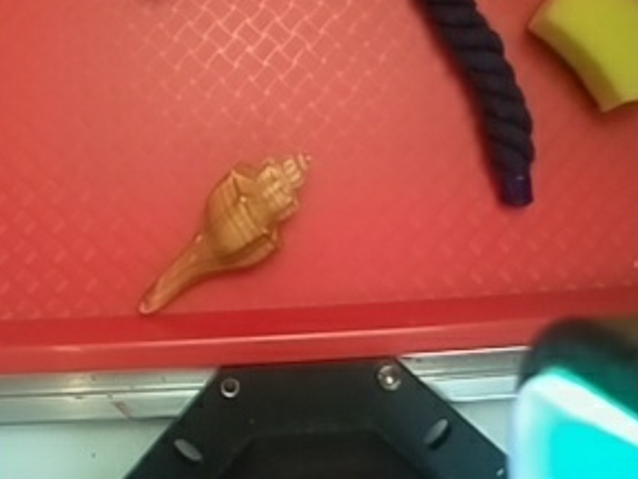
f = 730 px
Looking at this photo, what's the depth of the yellow sponge? Measure in mm. If it isn't there, say "NOT_FOUND". -> 276 mm
How much is the distance from the shell at (x=231, y=231) to point (x=413, y=118)? Measure in mm. If it isn't there, say "NOT_FOUND". -> 88 mm
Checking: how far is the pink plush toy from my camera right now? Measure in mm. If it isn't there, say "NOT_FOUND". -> NOT_FOUND
